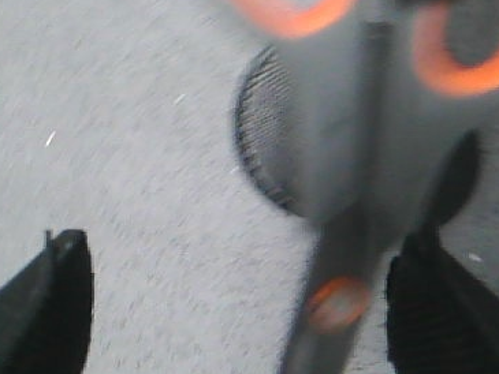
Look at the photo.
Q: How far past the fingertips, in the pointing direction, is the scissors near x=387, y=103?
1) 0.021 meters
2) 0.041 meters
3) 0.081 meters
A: 1
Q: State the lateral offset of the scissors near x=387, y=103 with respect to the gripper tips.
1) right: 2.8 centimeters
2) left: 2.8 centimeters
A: 1
